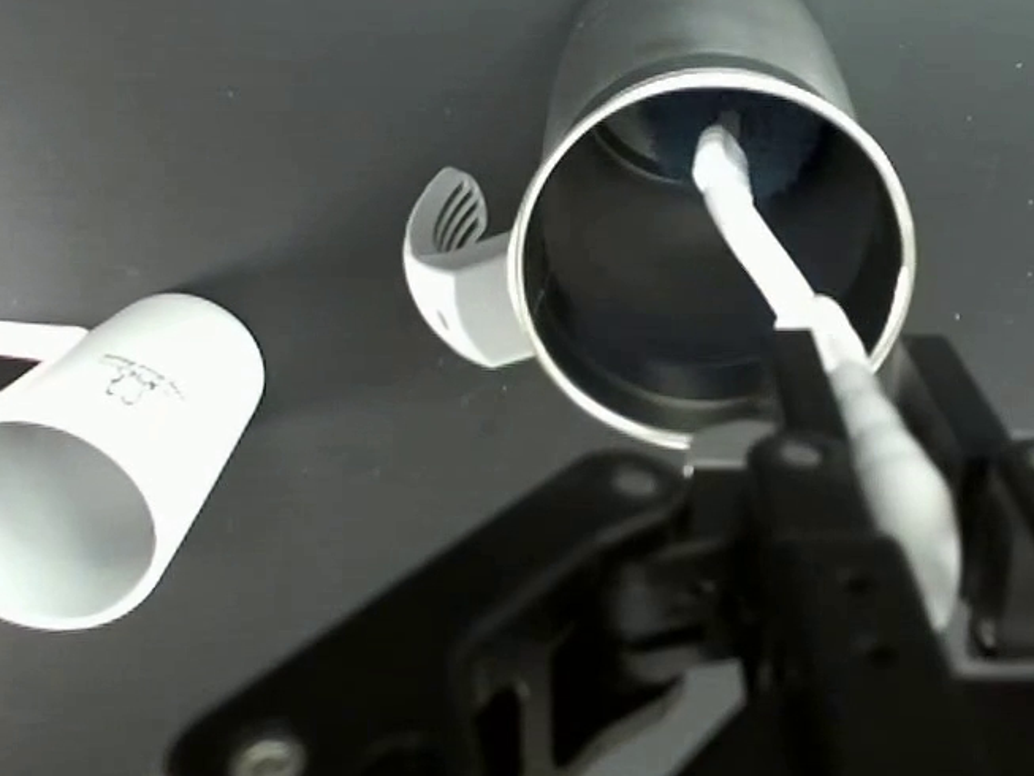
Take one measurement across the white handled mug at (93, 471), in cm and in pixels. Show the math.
True size ~ 9.7 cm
Endpoints: (67, 346), (124, 613)
Apparent size = sqrt((124 - 67)**2 + (613 - 346)**2) = 273 px
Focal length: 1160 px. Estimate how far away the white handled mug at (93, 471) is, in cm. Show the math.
Depth = focal length * true size / apparent size = 1160 * 9.7 / 273 = 41.2 cm
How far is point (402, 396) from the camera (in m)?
0.511
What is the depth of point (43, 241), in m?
0.485
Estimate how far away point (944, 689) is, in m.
0.084
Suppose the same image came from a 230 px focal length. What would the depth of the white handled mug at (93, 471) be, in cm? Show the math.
Depth = focal length * true size / apparent size = 230 * 9.7 / 273 = 8.2 cm
